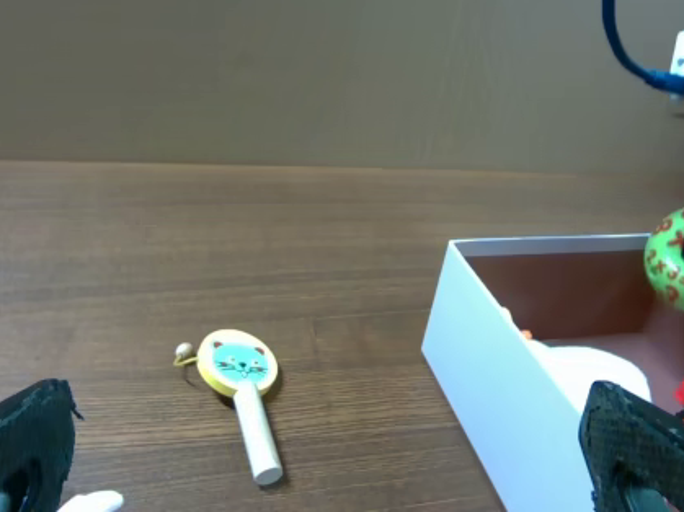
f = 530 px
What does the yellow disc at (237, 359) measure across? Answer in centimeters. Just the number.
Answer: 4.9
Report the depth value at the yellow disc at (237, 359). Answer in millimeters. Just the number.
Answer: 324
